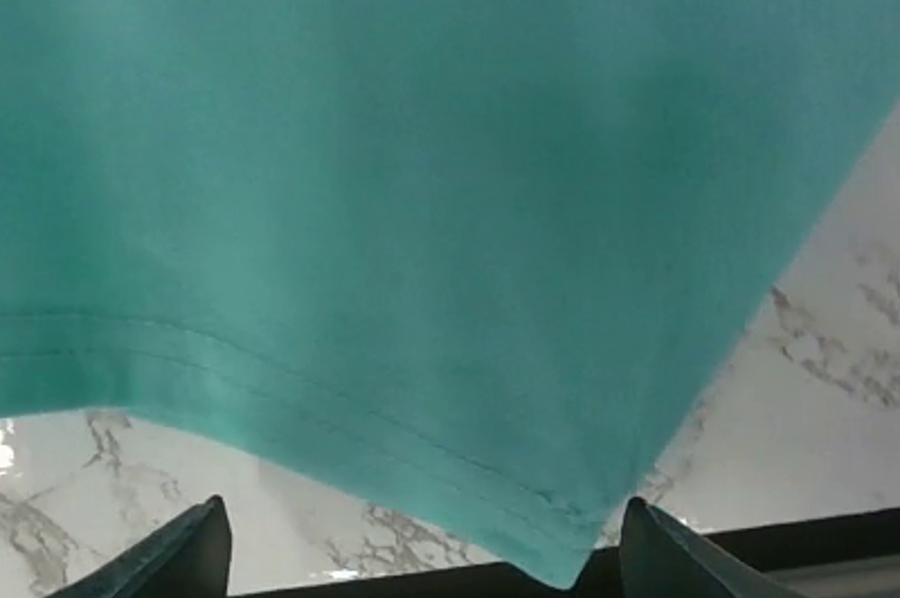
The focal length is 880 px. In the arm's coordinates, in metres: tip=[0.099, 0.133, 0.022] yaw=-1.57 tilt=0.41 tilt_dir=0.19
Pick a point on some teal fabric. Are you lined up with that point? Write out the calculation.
Teal fabric: at (397, 176)
Spot straight below the gripper: (431, 474)
Offset right in the image: about -0.005 m
Offset up in the image: about 0.055 m
Image right, in the arm's axes = (cos(yaw), sin(yaw)) = (cos(-1.57), sin(-1.57)) = (0.001, -1.000)
Image up, in the arm's axes = (-sin(yaw), cos(yaw)) = (1.000, 0.001)
Move = offset right * image right + offset up * image up = -0.005 * (0.001, -1.000) + 0.055 * (1.000, 0.001) = (0.055, 0.005) m
Target = tip + move = (0.099, 0.133) + (0.055, 0.005) = (0.154, 0.138) m
Length of the move = sqrt(0.055^2 + 0.005^2) = 0.055 m
Lined up (within 0.02 m)? 0.055 >= 0.02, so no
